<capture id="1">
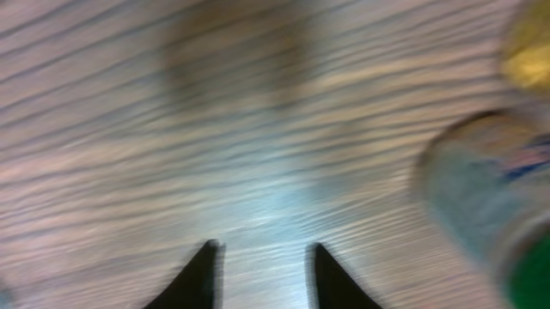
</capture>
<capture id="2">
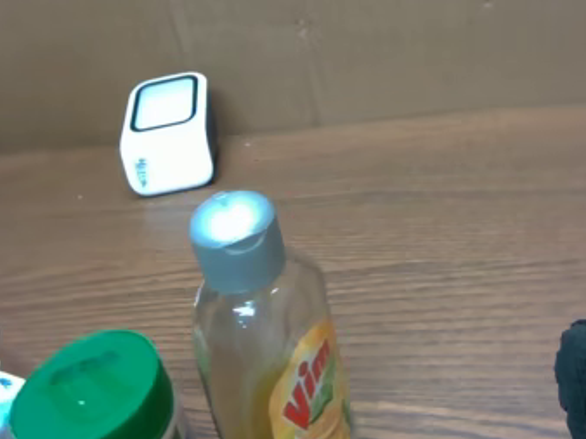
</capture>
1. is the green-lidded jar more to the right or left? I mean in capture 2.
left
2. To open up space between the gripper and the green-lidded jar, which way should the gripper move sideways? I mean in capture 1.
left
